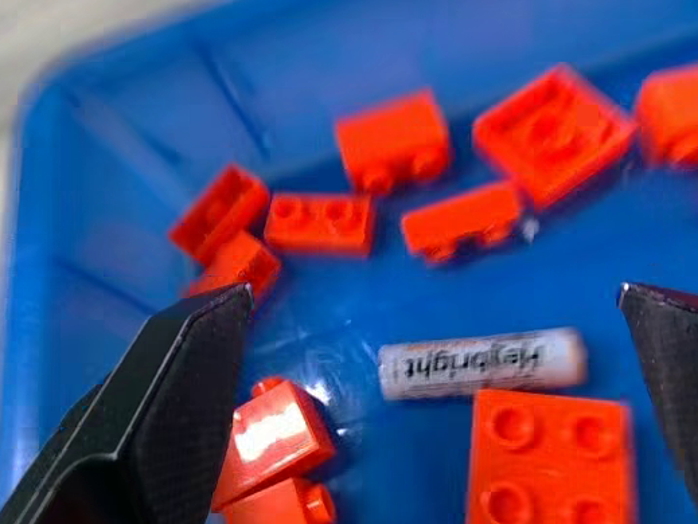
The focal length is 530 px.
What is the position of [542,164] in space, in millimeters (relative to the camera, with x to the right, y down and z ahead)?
(56, -28, 151)

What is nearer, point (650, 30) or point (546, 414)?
point (546, 414)

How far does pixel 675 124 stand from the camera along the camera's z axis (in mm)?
139

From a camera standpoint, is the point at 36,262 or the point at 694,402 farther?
the point at 36,262

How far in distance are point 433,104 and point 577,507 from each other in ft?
0.383

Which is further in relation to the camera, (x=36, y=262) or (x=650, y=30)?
(x=650, y=30)

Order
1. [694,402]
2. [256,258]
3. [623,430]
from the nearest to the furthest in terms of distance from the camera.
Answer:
[694,402]
[623,430]
[256,258]

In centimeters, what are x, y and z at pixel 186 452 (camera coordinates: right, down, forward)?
(-2.1, 2.5, 7.0)

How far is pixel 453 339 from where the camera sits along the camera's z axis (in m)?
0.149

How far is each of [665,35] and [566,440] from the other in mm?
133

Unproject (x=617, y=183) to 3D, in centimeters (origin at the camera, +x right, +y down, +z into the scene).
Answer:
(7.8, -2.3, 15.2)

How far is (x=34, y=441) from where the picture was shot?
103 millimetres

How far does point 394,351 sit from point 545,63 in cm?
10.3

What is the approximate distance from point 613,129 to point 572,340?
6.2 cm

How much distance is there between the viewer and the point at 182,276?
0.557 ft

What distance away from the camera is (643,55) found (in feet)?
0.547

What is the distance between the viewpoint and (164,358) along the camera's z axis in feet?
0.229

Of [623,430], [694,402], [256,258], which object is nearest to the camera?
[694,402]

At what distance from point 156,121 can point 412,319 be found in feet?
0.317

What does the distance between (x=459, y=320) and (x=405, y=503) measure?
50mm

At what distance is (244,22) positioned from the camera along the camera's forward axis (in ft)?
0.463

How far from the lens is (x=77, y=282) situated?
0.426 ft

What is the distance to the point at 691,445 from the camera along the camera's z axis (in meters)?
0.078
